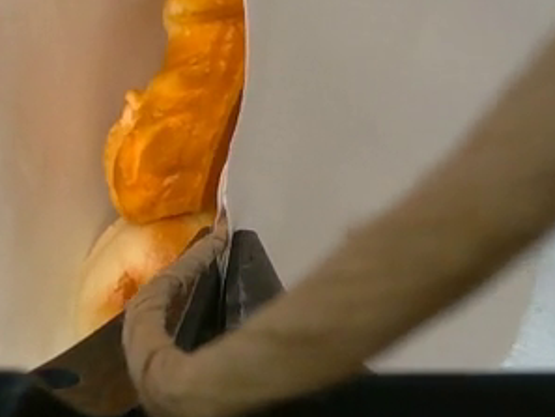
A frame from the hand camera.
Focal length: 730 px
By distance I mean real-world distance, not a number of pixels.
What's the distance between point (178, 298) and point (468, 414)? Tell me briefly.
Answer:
Best guess: 7.3 centimeters.
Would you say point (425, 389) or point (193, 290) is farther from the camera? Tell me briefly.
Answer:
I'd go with point (193, 290).
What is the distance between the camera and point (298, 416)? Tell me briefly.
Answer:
3.4 centimeters, roughly.
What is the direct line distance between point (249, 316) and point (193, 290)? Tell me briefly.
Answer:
About 1.4 centimeters, straight-line.
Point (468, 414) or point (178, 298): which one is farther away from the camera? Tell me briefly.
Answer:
Point (178, 298) sits farther back.
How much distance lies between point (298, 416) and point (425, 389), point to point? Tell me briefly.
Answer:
Straight line: 0.6 centimeters.
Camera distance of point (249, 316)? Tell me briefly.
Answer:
The depth is 9.6 centimeters.
